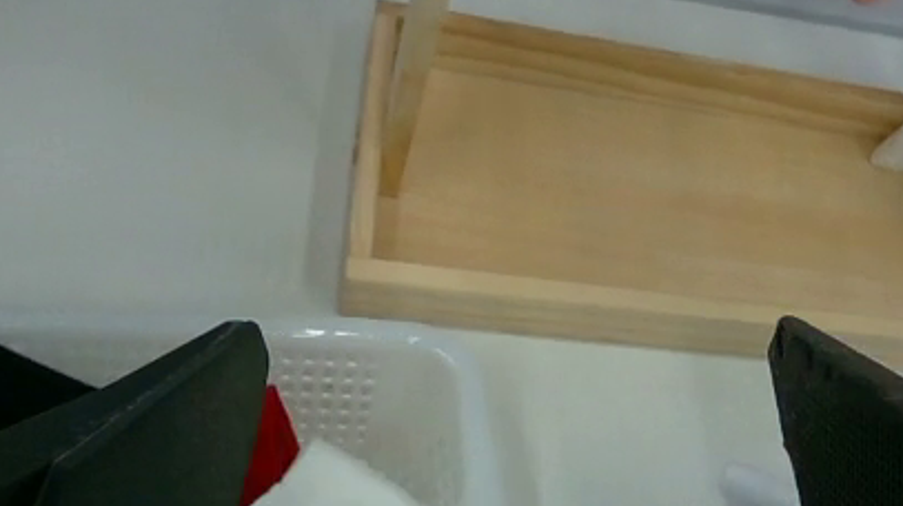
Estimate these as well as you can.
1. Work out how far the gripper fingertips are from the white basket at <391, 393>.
32.6 cm
